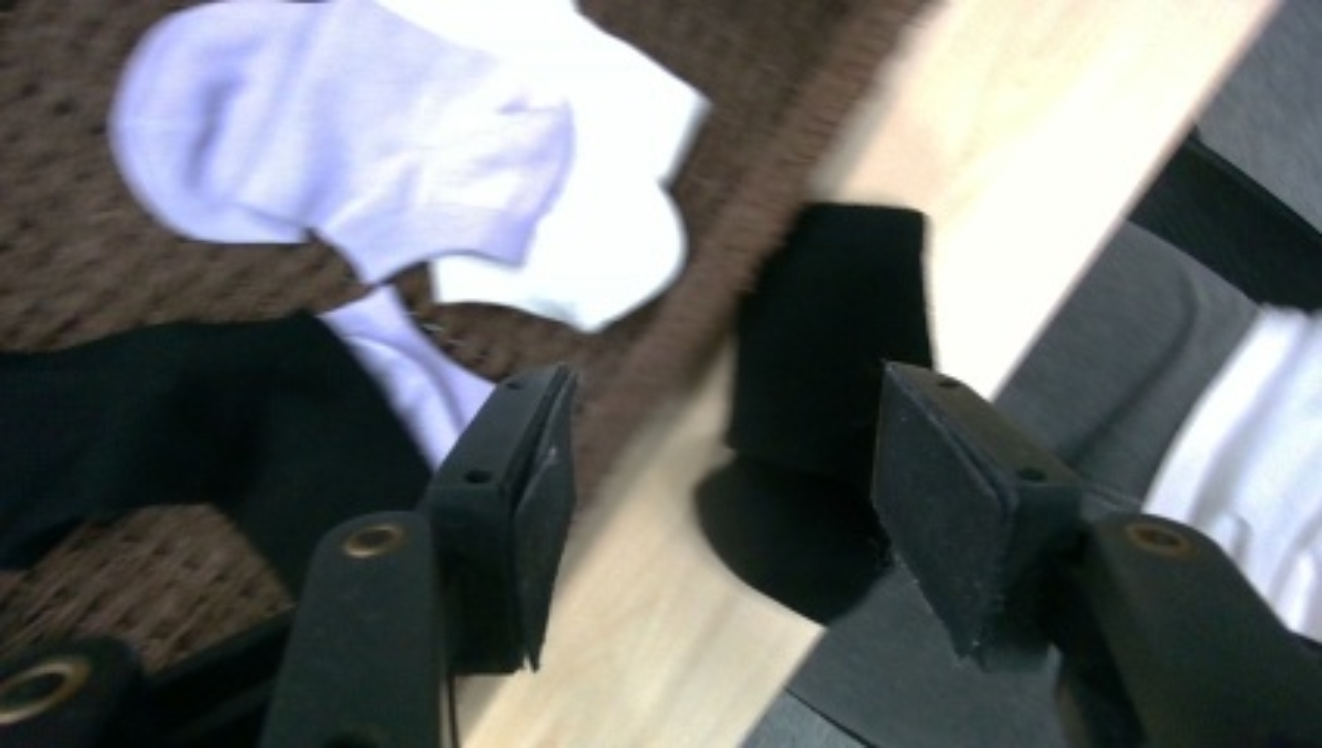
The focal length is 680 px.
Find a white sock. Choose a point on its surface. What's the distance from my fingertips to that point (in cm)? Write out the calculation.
Where the fingertips would meet: at (719, 419), depth ≈ 11.4 cm
White sock: at (313, 116), depth ≈ 23.2 cm
Ahead = object depth − fingertip depth = 23.2 − 11.4 = 11.8 cm
Right of the fingertips ≈ -13.0 cm
Down from the fingertips ≈ -9.7 cm
Distance = √(ahead² + right² + down²) = √(11.8² + (-13.0)² + (-9.7)²) = 20.1 cm
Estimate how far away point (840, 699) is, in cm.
40.3
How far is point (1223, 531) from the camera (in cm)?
35.2
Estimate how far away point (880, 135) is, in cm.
27.3
